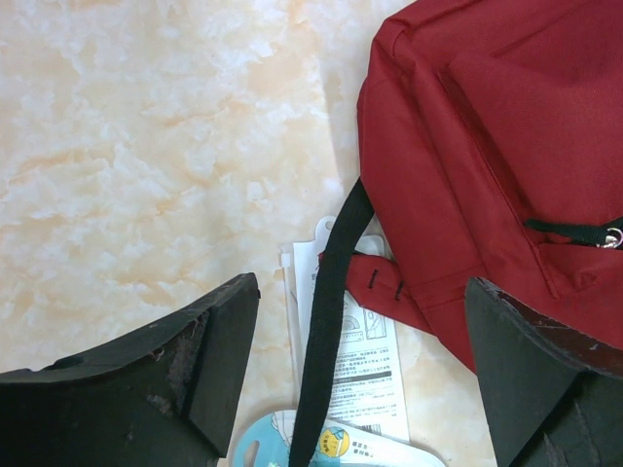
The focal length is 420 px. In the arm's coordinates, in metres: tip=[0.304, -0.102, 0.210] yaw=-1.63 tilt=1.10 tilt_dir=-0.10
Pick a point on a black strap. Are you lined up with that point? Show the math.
Black strap: at (355, 214)
Going straight down, the gripper lands at: (340, 309)
Gap right in the picture ≈ 0.012 m
Gap up in the picture ≈ 0.074 m
Picture right, in the arm's axes = (cos(yaw), sin(yaw)) = (cos(-1.63), sin(-1.63)) = (-0.059, -0.998)
Picture up, in the arm's axes = (-sin(yaw), cos(yaw)) = (0.998, -0.059)
Move = gap right × picture right + gap up × picture up = 0.012 × (-0.059, -0.998) + 0.074 × (0.998, -0.059) = (0.073, -0.016) m
New position = tip + move = (0.304, -0.102) + (0.073, -0.016) = (0.377, -0.118) m
Distance to move = √(0.073² + (-0.016)²) = 0.075 m
Lined up (within 0.02 m)? 0.075 ≥ 0.02, so no
